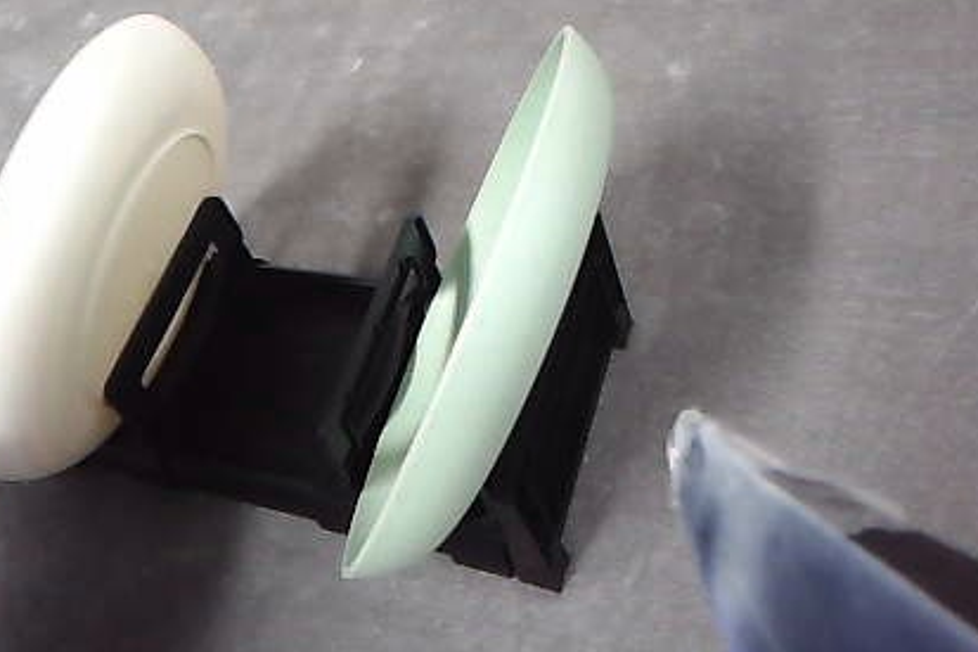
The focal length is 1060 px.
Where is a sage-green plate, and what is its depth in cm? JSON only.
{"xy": [510, 273], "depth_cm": 27.2}
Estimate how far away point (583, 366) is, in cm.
42.1
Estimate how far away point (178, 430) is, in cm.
48.0
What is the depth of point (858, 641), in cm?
9.7
